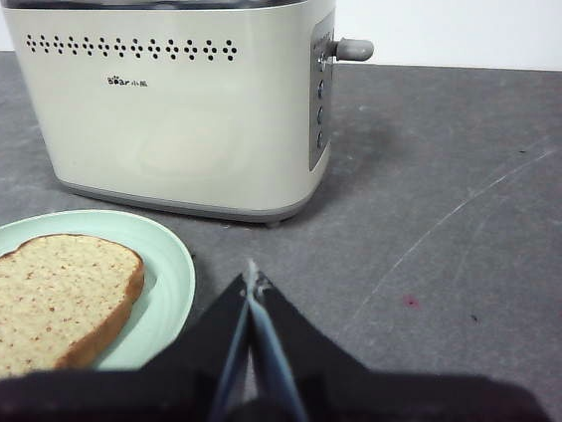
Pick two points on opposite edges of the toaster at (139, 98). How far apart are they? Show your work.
Physical size ≈ 24.4 cm
Opposite edges: (32, 104), (330, 88)
Size in pixels = √((330 − 32)² + (104 − 88)²) = 298 px
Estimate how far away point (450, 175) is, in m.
0.425
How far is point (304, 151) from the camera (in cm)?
34.1
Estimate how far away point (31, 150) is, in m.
0.523
